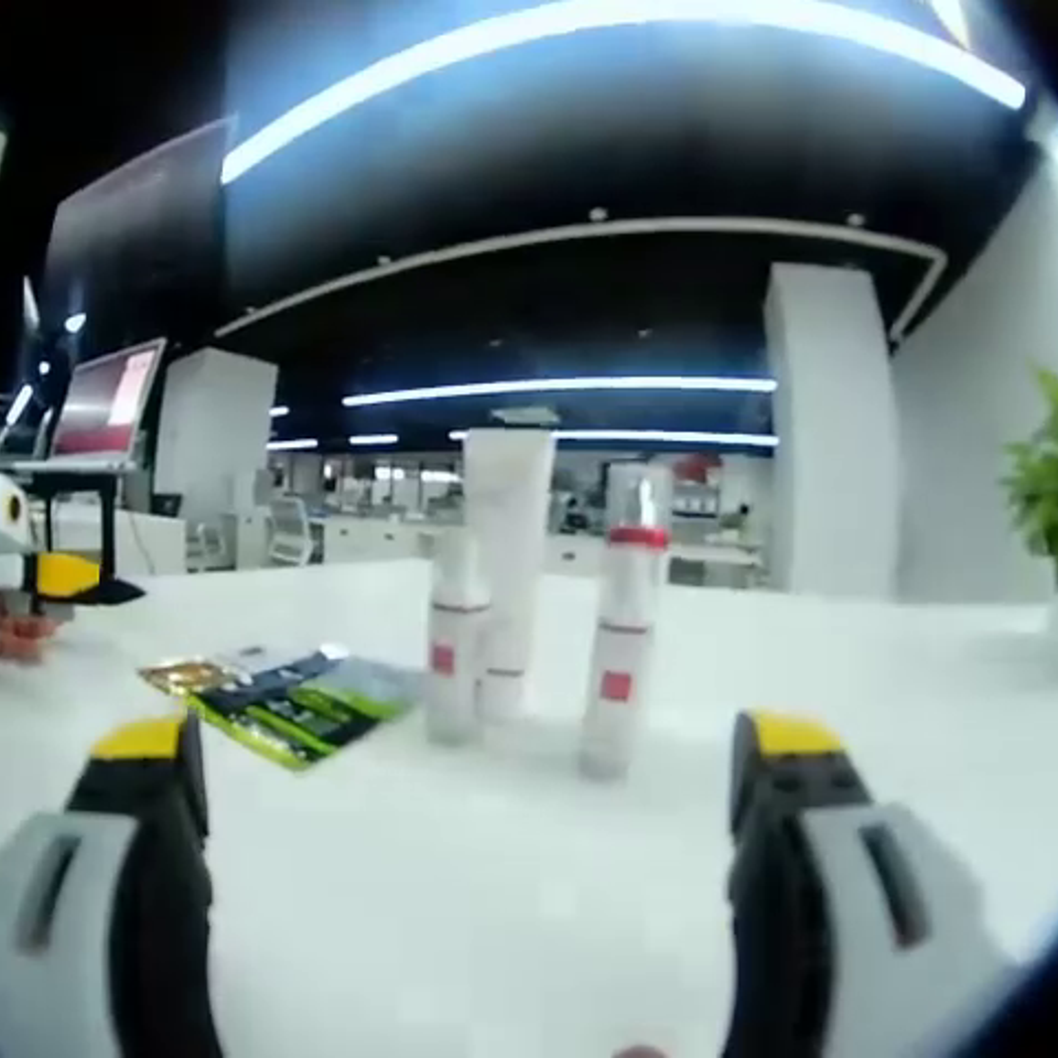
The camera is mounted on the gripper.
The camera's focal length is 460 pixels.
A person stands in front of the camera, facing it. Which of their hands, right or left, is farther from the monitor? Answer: left
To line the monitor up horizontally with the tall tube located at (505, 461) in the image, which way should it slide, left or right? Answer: right
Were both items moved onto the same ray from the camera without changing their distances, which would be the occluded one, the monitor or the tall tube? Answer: the monitor
